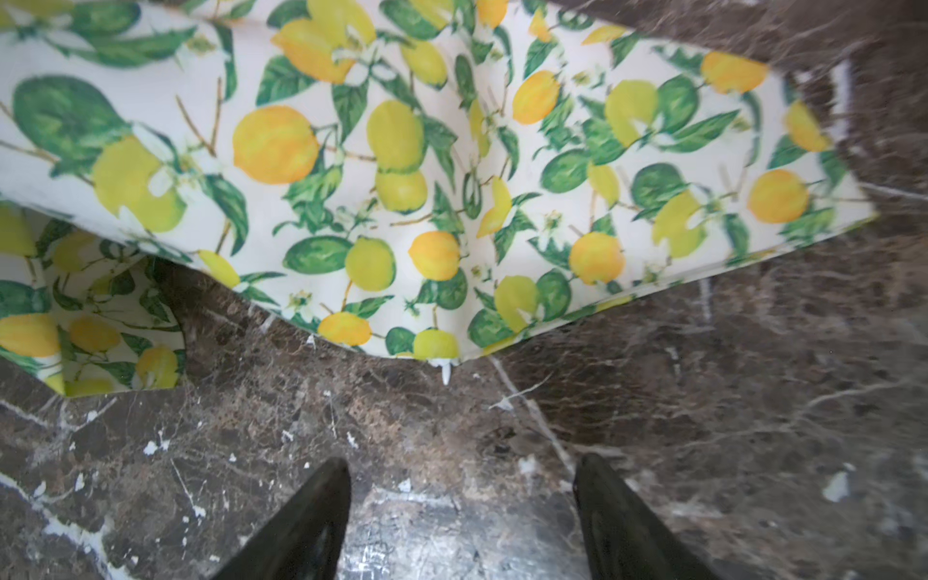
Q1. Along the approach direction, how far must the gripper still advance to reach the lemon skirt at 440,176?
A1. 7.5 centimeters in the pointing direction.

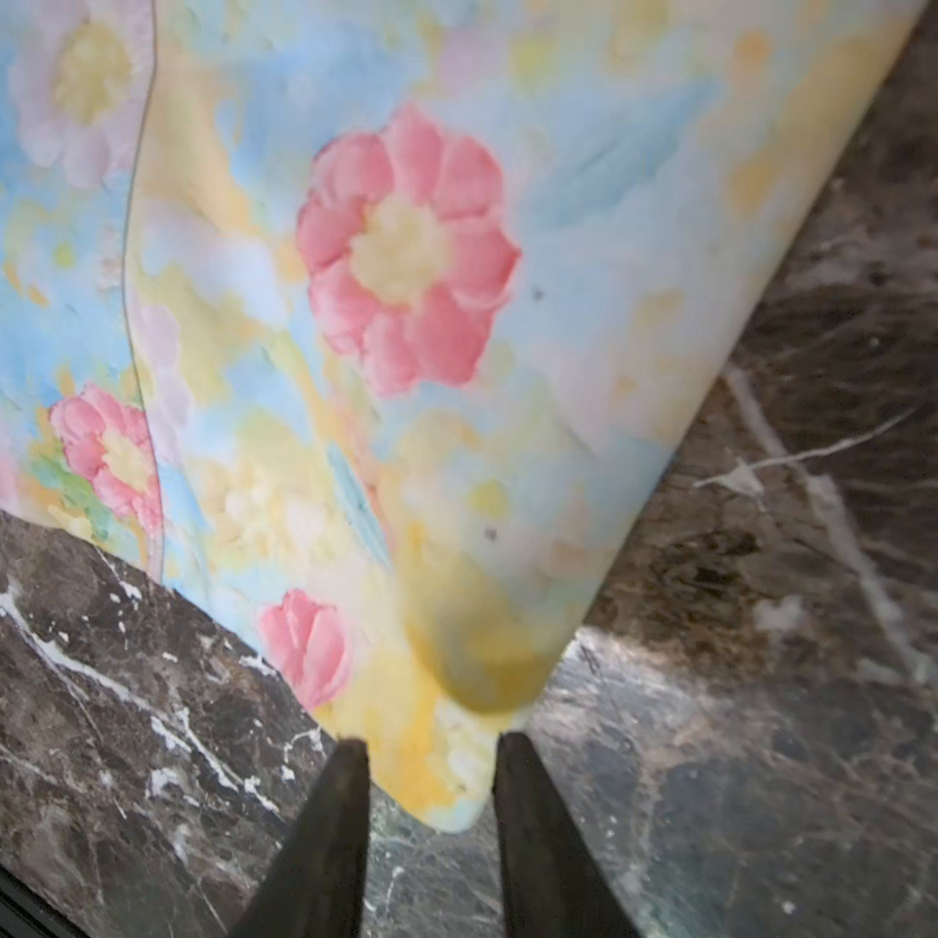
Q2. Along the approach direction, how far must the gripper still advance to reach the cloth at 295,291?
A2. 5.8 centimeters in the pointing direction.

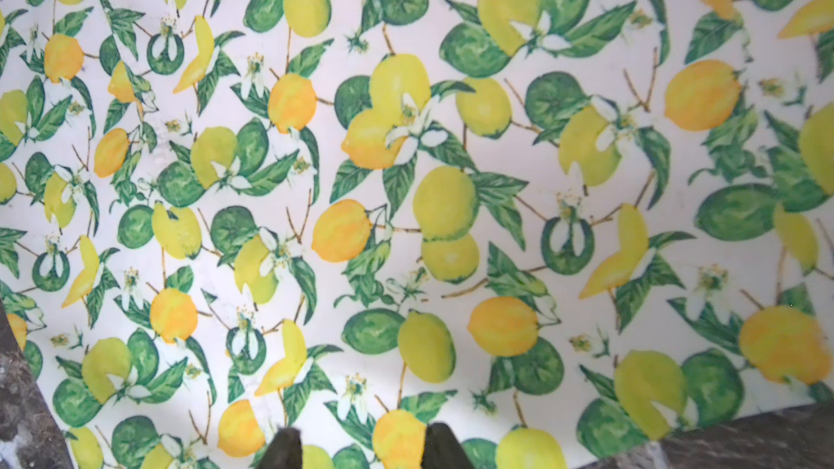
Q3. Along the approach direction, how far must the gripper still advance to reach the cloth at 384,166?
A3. 7.8 centimeters in the pointing direction.

